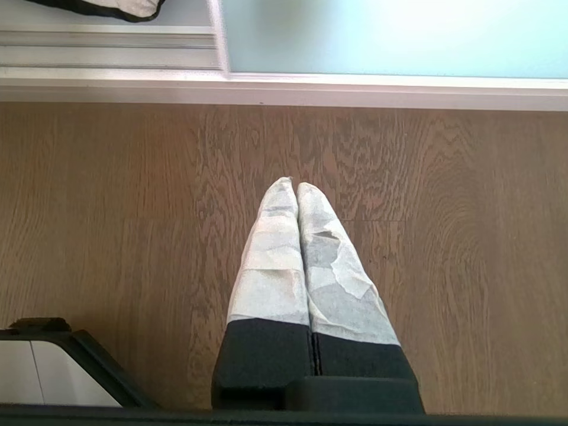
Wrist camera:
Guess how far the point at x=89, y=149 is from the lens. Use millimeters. 686mm.
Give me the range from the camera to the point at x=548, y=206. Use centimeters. 73.1cm.
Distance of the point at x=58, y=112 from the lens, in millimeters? 695mm.
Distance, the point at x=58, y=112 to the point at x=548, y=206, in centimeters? 93.6cm.
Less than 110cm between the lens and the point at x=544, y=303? Yes.
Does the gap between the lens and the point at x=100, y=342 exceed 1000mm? No.
